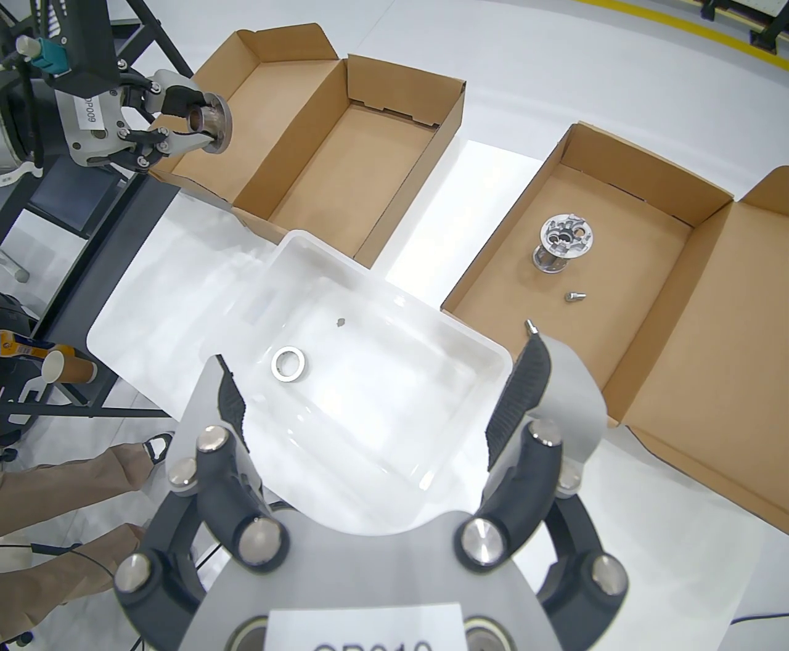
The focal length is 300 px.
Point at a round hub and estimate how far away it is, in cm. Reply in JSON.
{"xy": [564, 240], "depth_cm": 34.1}
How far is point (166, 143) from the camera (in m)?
0.26
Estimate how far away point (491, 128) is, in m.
1.09
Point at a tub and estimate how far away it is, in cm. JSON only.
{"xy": [395, 290], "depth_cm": 33.3}
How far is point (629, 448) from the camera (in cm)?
32.9
